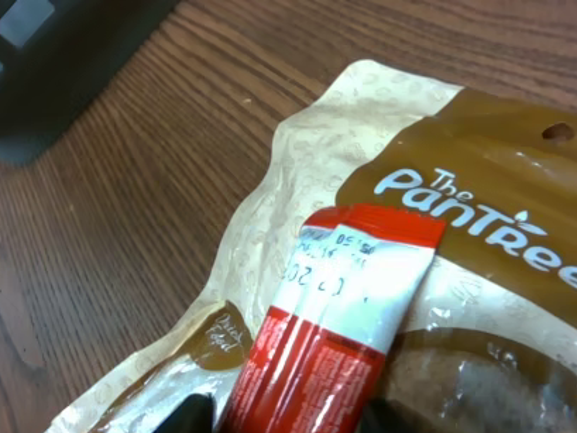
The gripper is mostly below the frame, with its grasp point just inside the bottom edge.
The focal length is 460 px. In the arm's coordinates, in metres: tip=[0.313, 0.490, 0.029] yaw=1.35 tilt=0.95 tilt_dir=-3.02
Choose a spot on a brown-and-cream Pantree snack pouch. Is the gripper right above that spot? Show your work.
Brown-and-cream Pantree snack pouch: pixel (563, 375)
Going straight down, the gripper lands at: (289, 420)
Offset right in the picture ≈ 0.052 m
Offset up in the picture ≈ 0.006 m
Picture right, in the arm's axes = (cos(yaw), sin(yaw)) = (cos(1.35), sin(1.35)) = (0.219, 0.976)
Picture up, in the arm's axes = (-sin(yaw), cos(yaw)) = (-0.976, 0.219)
Move = offset right × picture right + offset up × picture up = 0.052 × (0.219, 0.976) + 0.006 × (-0.976, 0.219) = (0.006, 0.052) m
Goal = tip + move = (0.313, 0.490) + (0.006, 0.052) = (0.319, 0.542) m
Distance to move = √(0.006² + 0.052²) = 0.052 m
Lined up (within 0.02 m)? 0.052 ≥ 0.02, so no
